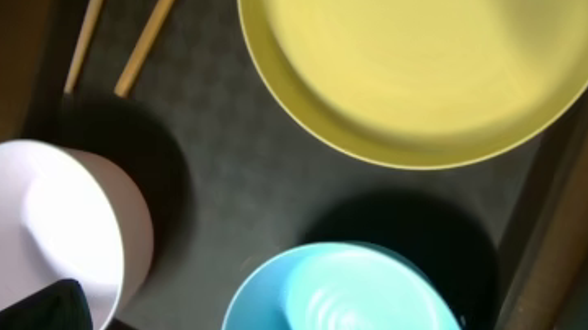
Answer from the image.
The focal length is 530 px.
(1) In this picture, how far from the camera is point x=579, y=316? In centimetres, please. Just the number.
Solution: 25.3
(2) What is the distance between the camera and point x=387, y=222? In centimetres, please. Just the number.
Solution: 28.0
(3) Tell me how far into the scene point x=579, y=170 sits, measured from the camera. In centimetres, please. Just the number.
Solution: 24.6
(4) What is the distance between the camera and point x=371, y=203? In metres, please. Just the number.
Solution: 0.281
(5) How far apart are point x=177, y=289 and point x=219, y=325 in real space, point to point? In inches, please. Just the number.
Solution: 1.3
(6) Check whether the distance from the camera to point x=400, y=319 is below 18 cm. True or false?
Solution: False
